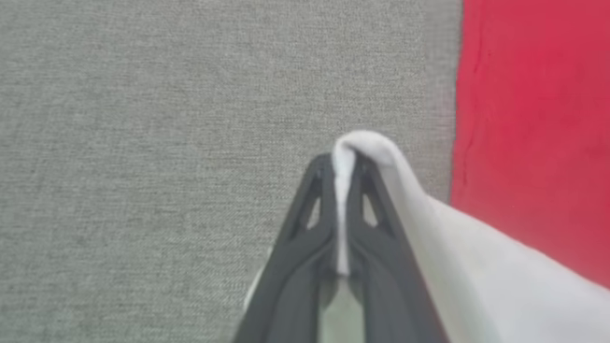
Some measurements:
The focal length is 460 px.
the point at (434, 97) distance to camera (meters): 0.207
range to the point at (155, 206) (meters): 0.179
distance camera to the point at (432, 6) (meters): 0.243
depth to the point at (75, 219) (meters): 0.177
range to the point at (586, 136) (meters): 0.194
